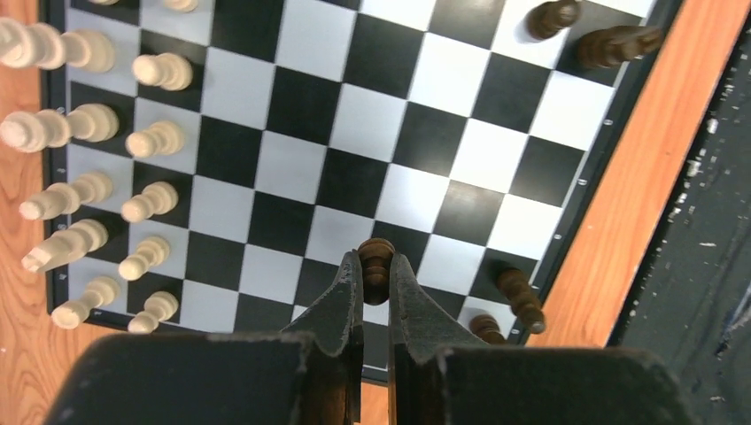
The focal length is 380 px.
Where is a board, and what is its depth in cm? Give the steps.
Pixel: (384, 119)
Endpoints: (45, 171), (601, 171)
Apparent size = 601 - 45 = 556 px
Real size ≈ 28.9 cm
Distance from the camera = focal length × real size / apparent size = 380 × 28.9 / 556 = 19.8 cm
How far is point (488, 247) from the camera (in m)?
0.211
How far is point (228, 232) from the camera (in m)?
0.208
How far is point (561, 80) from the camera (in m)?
0.182
